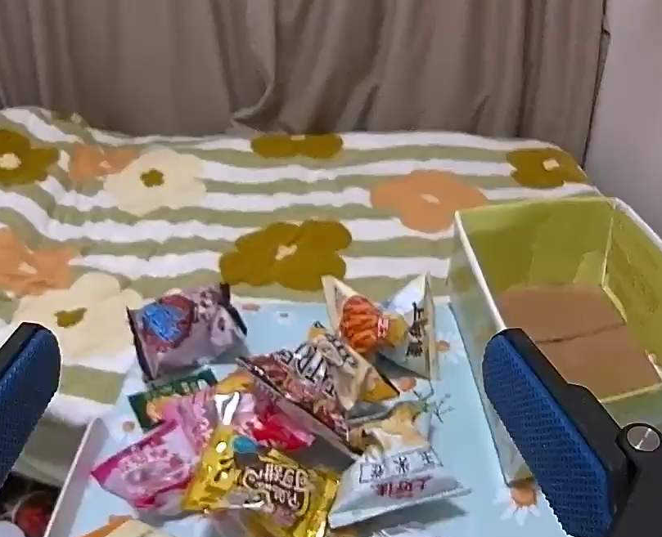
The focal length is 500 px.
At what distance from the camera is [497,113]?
5.411ft

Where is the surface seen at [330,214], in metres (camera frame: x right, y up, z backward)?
(-0.002, 0.128, -1.194)

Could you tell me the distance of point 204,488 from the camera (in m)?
0.368

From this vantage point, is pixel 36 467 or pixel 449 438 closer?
pixel 449 438

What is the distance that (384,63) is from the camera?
1.529 meters

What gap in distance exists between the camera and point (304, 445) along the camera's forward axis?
0.452 m

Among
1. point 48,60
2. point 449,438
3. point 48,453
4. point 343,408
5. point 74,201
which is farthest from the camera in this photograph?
point 48,60

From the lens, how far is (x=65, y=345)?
0.782m

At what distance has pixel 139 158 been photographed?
1.355 metres

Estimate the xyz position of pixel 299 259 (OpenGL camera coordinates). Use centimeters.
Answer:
(-6.4, 1.9, -104.8)

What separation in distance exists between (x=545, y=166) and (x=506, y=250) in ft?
2.895

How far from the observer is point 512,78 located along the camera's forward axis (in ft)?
5.079

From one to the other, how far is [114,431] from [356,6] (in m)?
1.381

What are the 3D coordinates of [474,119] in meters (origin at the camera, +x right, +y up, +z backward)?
(0.521, 0.514, -1.697)

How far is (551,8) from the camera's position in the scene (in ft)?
4.517

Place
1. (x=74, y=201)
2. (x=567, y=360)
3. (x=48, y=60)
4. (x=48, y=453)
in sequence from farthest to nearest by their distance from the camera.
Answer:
(x=48, y=60) > (x=74, y=201) > (x=48, y=453) > (x=567, y=360)

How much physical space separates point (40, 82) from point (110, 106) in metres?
0.285

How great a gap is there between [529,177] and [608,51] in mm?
562

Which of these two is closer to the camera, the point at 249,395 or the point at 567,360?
the point at 249,395

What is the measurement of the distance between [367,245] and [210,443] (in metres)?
0.745

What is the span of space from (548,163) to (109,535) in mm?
1427

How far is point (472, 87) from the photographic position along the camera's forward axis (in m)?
1.607
